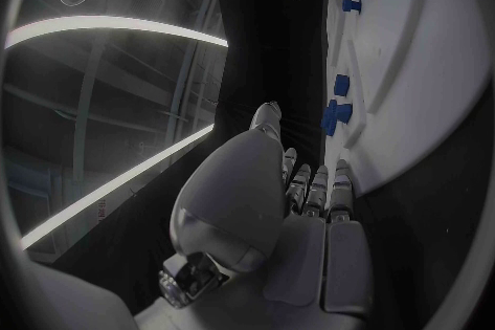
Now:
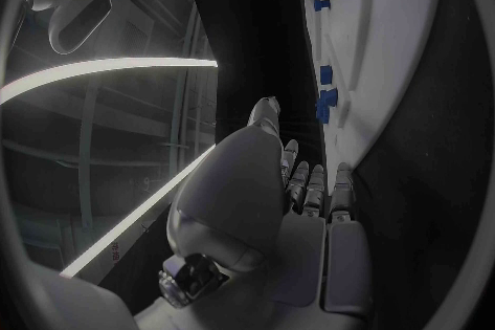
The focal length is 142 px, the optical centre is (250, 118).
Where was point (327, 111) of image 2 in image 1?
[334, 124]
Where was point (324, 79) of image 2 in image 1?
[339, 89]
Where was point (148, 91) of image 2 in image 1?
[154, 57]
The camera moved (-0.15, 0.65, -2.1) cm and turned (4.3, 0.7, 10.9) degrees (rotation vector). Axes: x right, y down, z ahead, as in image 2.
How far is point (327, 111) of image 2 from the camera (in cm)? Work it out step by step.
Same point in image 1: (334, 124)
Lens distortion: too large to triangulate
Depth by eye ~ 22.9 cm
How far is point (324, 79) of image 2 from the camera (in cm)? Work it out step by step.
Same point in image 1: (339, 89)
Lens distortion: too large to triangulate
Depth by eye ~ 17.1 cm
